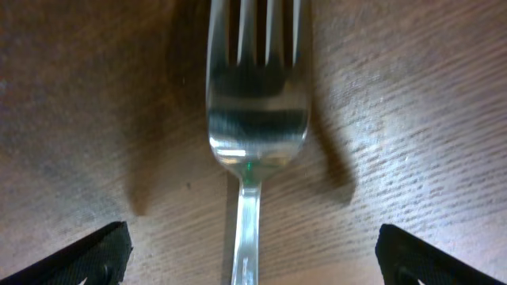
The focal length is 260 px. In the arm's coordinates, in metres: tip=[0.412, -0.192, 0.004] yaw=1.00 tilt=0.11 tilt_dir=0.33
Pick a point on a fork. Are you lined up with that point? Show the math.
Fork: pixel (257, 94)
Going straight down, the gripper lands at: (249, 228)
Offset right in the picture ≈ 0.001 m
Offset up in the picture ≈ 0.053 m
Picture right, in the arm's axes = (cos(yaw), sin(yaw)) = (cos(1.00), sin(1.00)) = (0.540, 0.841)
Picture up, in the arm's axes = (-sin(yaw), cos(yaw)) = (-0.841, 0.540)
Move = offset right × picture right + offset up × picture up = 0.001 × (0.540, 0.841) + 0.053 × (-0.841, 0.540) = (-0.044, 0.029) m
Goal = tip + move = (0.412, -0.192) + (-0.044, 0.029) = (0.368, -0.163) m
Length of the move = √((-0.044)² + 0.029²) = 0.053 m
Lined up (within 0.02 m)? 0.053 ≥ 0.02, so no
